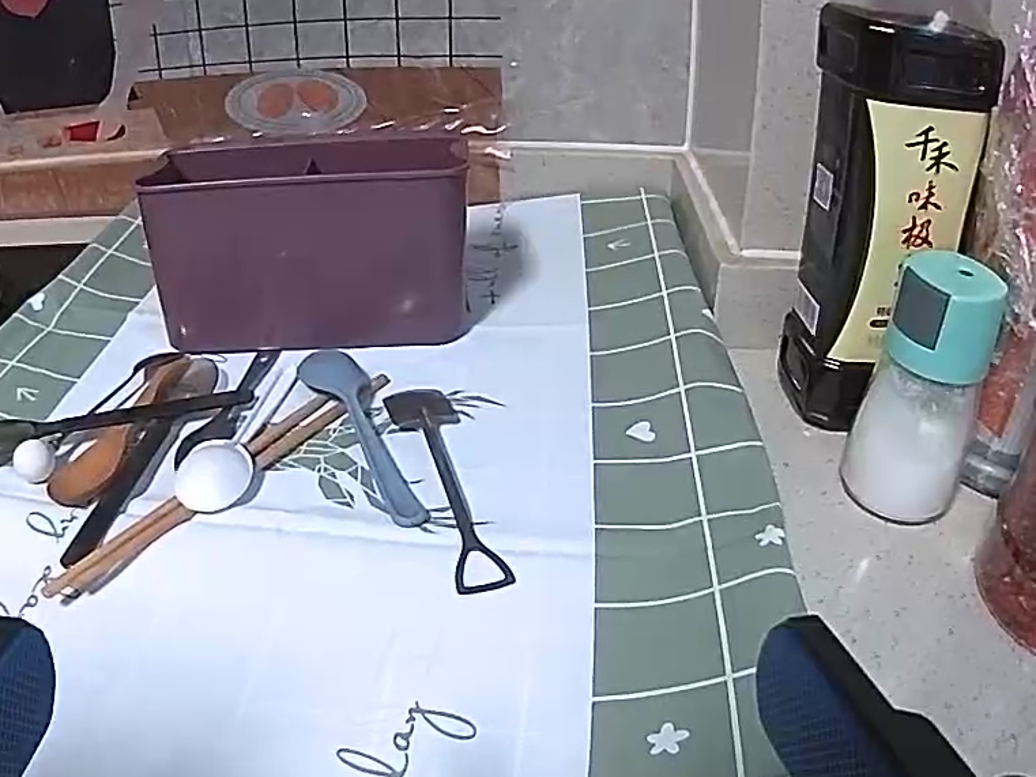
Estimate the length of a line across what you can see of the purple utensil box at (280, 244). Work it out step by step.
True size: about 18.2 cm
Edge pixels: (148, 252), (466, 234)
Size in pixels = sqrt((466 - 148)^2 + (252 - 234)^2) = 319 px
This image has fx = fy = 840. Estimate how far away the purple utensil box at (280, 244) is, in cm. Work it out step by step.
Depth = focal length * true size / size in pixels = 840 * 18.2 / 319 = 47.9 cm
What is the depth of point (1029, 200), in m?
0.275
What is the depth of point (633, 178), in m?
0.629
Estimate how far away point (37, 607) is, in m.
0.327
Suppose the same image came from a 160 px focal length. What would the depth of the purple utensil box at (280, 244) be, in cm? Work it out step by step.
Depth = focal length * true size / size in pixels = 160 * 18.2 / 319 = 9.1 cm
